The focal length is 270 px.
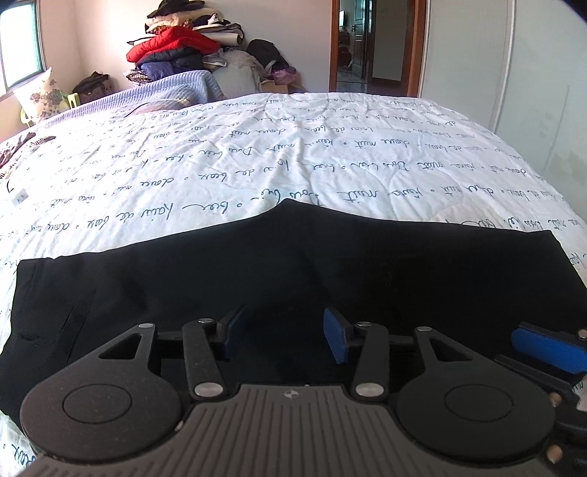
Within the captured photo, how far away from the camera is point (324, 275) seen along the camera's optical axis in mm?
196

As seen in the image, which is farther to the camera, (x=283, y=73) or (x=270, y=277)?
(x=283, y=73)

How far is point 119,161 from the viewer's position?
37.4cm

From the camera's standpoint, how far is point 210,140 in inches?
15.52

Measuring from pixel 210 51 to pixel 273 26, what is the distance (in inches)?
27.03

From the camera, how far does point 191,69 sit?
149.7cm

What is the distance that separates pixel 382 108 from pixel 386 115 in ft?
0.161

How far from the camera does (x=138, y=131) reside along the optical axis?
0.478 m

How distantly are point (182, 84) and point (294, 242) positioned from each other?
1099 mm

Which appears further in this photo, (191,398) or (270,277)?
(270,277)

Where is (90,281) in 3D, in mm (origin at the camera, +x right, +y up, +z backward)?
(-172, -31, -187)

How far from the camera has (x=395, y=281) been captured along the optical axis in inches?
7.43

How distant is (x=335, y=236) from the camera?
0.720ft

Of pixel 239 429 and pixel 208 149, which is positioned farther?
pixel 208 149

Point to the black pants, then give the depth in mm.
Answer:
(293, 271), 199 mm

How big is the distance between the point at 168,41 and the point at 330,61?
144.2 centimetres

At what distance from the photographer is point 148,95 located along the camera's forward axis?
0.966 meters

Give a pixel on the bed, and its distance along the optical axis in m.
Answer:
(330, 154), 0.346 m

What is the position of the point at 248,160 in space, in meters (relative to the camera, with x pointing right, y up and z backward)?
(-0.054, 0.112, -0.341)
